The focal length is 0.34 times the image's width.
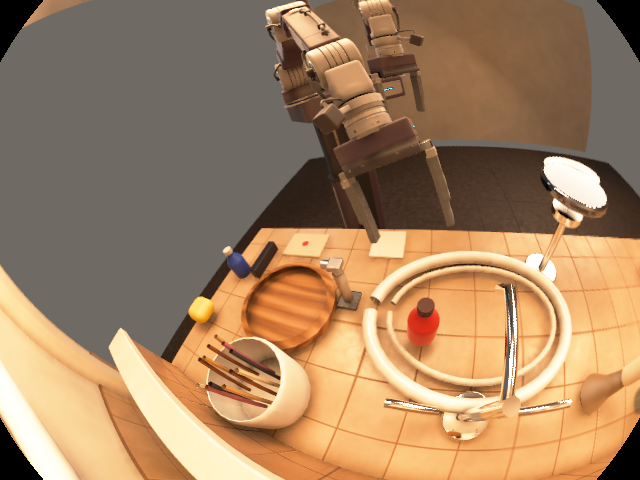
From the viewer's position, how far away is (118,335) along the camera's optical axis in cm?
39.1

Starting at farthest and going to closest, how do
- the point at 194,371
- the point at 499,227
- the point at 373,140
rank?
the point at 499,227 > the point at 194,371 > the point at 373,140

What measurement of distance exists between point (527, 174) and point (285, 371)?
3.283 meters

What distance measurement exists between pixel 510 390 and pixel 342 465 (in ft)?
1.152

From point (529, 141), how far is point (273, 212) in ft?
14.737

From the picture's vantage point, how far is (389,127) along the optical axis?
236 mm

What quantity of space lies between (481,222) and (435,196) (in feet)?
2.012

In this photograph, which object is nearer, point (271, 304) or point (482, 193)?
point (271, 304)

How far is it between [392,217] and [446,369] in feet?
6.100

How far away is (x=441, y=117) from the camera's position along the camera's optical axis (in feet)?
9.377

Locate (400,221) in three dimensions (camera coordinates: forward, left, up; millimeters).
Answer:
(2018, -773, 178)

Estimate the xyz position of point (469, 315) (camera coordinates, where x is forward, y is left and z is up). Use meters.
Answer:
(0.428, -0.363, -0.183)

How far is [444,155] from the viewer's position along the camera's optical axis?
2.715 meters

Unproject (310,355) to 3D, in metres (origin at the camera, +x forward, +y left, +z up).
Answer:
(0.499, 0.024, -0.288)

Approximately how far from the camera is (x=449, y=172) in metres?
2.365

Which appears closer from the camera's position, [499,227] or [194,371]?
[194,371]

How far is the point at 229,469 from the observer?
5.83 inches

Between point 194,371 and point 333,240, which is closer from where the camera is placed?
point 194,371

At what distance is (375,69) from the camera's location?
0.368m

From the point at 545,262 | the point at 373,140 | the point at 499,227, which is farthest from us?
the point at 499,227

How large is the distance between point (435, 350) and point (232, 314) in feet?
2.026

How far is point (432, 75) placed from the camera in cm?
242.4

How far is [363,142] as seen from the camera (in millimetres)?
261
